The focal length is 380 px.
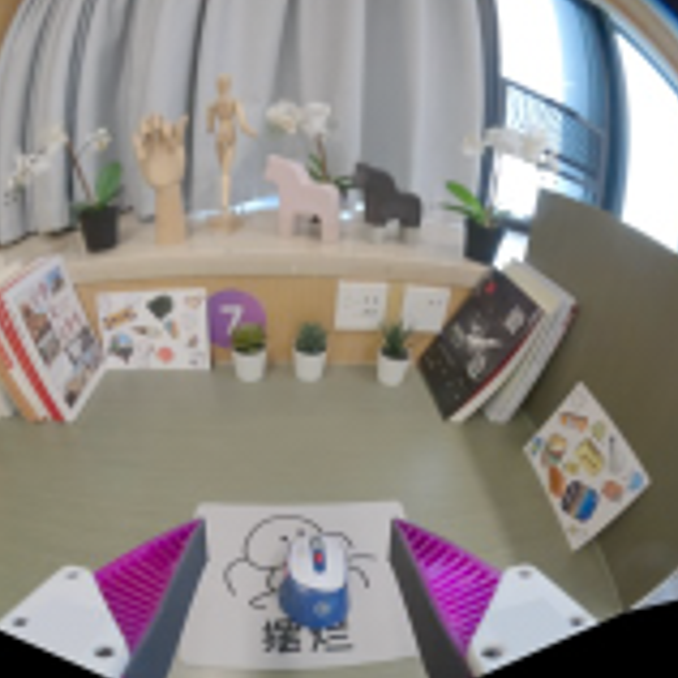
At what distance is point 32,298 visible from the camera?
0.425 meters

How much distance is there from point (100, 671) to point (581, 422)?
59.3 cm

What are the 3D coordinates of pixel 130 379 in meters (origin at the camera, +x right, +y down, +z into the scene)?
(-0.372, 0.067, 0.600)

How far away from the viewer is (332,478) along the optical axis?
1.553 ft

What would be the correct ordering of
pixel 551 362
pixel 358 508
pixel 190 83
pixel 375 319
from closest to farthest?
pixel 358 508 → pixel 551 362 → pixel 375 319 → pixel 190 83

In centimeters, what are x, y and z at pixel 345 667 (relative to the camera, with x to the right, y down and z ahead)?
(1.9, 31.1, 25.6)

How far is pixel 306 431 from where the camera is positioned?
547 mm

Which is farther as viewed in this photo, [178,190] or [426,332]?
[426,332]

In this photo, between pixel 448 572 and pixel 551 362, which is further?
pixel 551 362

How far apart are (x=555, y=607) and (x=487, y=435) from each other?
1.809ft

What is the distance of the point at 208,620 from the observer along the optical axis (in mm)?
280

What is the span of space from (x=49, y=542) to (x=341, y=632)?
14.36 inches

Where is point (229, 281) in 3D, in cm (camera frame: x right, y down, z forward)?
(-17.9, -10.0, 60.4)

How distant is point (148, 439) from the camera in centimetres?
48.5

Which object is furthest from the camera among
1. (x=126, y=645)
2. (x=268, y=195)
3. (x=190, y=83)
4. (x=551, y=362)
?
(x=268, y=195)

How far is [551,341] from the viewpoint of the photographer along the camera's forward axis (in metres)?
0.528

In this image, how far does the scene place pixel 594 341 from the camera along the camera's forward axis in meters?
0.465

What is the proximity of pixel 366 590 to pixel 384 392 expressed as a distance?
1.185ft

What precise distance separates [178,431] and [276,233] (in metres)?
0.407

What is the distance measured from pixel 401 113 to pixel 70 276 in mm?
837

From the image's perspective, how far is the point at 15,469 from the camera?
1.236 ft

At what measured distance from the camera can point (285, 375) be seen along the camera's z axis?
663 millimetres

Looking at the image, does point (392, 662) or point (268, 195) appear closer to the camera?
point (392, 662)
